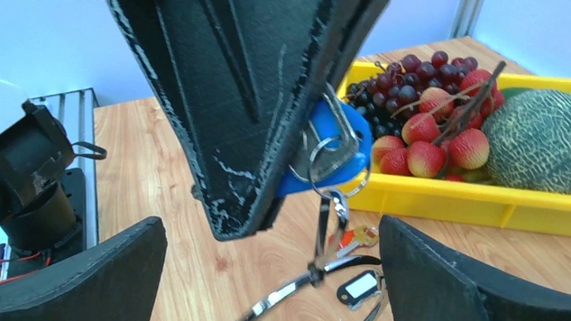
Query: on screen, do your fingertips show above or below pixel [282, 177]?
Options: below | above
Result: below
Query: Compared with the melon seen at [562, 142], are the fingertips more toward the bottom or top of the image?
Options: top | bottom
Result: bottom
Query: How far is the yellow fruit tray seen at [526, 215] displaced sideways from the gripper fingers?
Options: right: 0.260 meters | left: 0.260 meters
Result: right: 0.260 meters
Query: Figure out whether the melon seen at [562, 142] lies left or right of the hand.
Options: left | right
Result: right
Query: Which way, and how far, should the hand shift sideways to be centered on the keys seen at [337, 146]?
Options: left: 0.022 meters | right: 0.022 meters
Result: right: 0.022 meters
